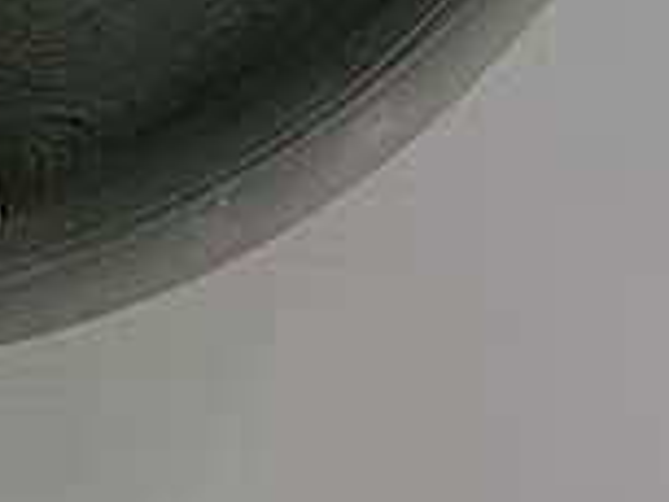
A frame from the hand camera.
Prompt: Using depth, how far is the surface at 308,495 from the surface at 10,32?
Response: Roughly 15.9 centimetres

Prompt: Using depth, how far is the surface at 325,259 from the surface at 107,281?
Response: Roughly 14.9 centimetres

Prompt: Using depth, how far is the surface at 360,211 from the surface at 273,408?
Response: Roughly 5.9 centimetres

Prompt: Give the depth of the surface at 360,211 relative to the camera.
Response: Roughly 26.1 centimetres

